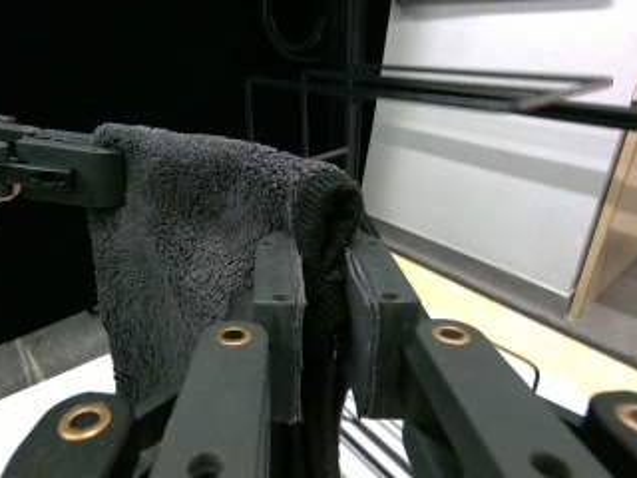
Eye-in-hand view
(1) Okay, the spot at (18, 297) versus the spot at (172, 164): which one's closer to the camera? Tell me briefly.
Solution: The spot at (172, 164) is closest.
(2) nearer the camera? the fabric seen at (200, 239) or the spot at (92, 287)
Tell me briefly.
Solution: The closer one is the fabric seen at (200, 239).
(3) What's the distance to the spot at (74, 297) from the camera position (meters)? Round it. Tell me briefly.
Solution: Roughly 1.31m from the viewpoint.
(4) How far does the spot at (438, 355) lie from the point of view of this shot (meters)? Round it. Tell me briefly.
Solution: It's about 0.07m away.
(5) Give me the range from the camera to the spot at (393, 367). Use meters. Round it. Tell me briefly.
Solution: Approximately 0.08m.
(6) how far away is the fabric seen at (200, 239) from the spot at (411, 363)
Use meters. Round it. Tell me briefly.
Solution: Roughly 0.09m.
